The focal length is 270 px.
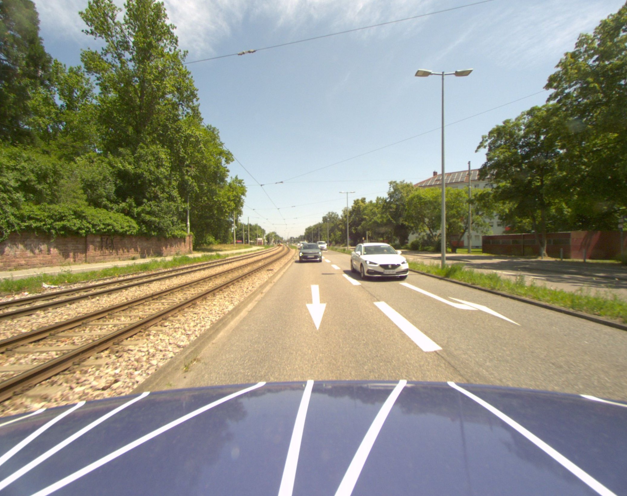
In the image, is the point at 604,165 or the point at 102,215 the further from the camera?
the point at 102,215

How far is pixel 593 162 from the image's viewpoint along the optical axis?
16.9 metres

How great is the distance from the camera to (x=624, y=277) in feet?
39.7

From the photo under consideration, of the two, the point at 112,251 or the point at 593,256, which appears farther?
the point at 593,256

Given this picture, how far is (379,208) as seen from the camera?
66429 mm

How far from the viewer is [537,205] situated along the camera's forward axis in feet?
71.9

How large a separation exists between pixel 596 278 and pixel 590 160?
11.9 metres

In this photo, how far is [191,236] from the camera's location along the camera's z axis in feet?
106

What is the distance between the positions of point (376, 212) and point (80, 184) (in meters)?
56.9

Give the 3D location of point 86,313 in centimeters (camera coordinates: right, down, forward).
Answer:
(-537, 153, 644)

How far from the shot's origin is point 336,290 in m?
9.52

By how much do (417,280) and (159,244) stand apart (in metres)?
24.1

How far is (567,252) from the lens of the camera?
22507 mm

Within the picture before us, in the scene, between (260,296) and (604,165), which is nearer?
(260,296)

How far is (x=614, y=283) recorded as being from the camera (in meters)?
11.5

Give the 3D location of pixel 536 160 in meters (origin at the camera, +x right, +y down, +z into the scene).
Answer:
(18.15, -7.09, 22.36)

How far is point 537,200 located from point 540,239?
3272mm

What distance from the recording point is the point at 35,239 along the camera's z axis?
1453cm

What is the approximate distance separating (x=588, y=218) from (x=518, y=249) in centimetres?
1327

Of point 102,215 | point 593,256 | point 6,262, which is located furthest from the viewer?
point 593,256

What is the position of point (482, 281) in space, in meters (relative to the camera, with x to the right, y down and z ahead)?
(5.80, 1.16, 9.49)

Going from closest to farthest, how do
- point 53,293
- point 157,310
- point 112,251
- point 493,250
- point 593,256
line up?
point 157,310, point 53,293, point 112,251, point 593,256, point 493,250

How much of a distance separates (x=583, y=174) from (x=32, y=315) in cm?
2750
